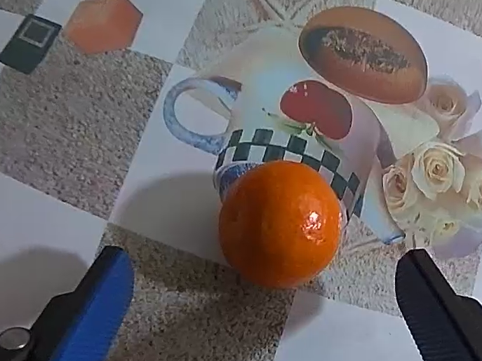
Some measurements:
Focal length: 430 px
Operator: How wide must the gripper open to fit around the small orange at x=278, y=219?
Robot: Somewhere near 3.3 cm.
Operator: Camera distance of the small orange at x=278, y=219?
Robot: Looks like 10.9 cm.
